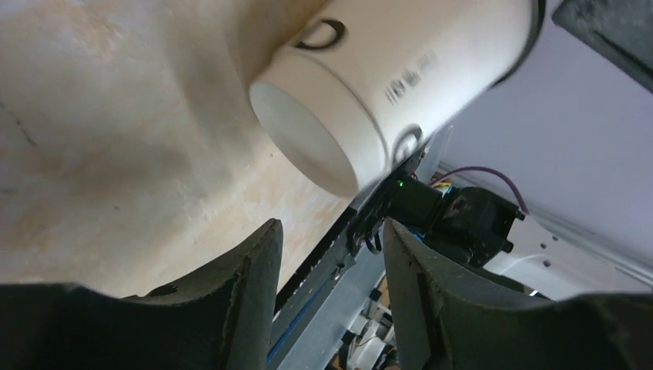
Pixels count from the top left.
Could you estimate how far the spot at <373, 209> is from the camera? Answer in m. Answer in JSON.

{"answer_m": 0.404}

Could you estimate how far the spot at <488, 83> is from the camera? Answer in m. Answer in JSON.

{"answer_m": 0.141}

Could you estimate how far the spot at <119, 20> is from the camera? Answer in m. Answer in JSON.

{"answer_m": 0.087}

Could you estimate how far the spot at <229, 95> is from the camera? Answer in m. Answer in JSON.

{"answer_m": 0.133}

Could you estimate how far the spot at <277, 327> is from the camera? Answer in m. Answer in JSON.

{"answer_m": 0.331}

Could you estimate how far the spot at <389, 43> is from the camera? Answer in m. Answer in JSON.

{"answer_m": 0.114}

